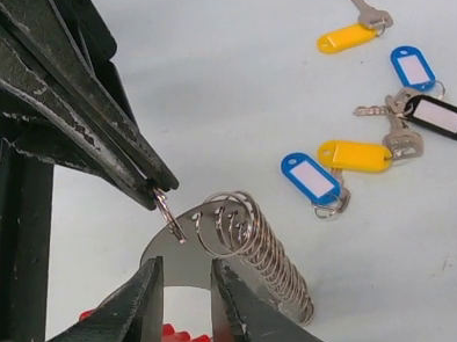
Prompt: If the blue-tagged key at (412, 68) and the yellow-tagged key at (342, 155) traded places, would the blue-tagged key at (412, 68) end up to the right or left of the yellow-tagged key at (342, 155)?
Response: left

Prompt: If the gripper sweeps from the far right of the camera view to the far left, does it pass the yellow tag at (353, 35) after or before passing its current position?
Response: before

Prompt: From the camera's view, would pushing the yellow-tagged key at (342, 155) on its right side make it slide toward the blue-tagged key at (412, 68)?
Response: no

